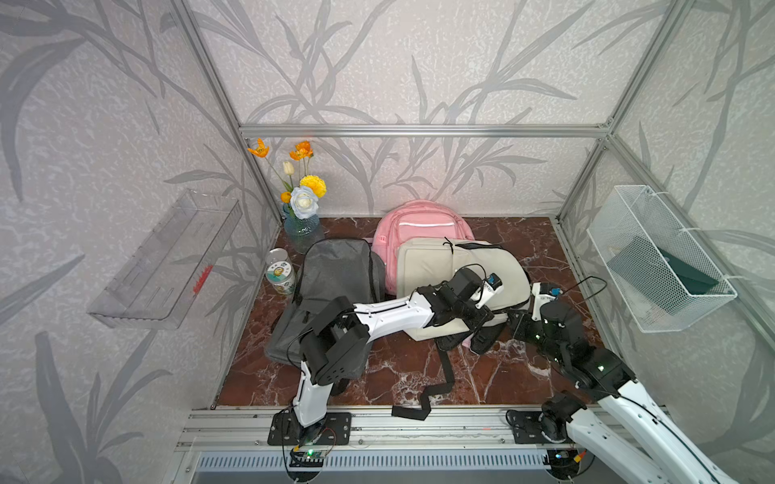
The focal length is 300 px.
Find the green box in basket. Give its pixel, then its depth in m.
(666, 278), 0.634 m
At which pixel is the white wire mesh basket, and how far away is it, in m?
(646, 255), 0.679 m
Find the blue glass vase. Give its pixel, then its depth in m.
(295, 226), 1.035 m
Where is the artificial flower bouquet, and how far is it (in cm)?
(302, 194), 82.0 cm
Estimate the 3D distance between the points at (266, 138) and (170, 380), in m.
0.744
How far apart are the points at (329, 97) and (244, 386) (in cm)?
87.3
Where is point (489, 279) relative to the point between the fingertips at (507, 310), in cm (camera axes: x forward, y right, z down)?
-3.3, -5.6, -8.4
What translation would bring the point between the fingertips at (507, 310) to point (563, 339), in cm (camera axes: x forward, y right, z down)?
-21.4, 3.1, 0.7
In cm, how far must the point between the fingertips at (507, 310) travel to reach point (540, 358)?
22.9
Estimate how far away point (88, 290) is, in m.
0.532
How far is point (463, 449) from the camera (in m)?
0.726
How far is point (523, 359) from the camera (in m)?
0.866
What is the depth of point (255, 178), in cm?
108.4
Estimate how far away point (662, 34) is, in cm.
75.0
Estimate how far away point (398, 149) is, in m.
1.047
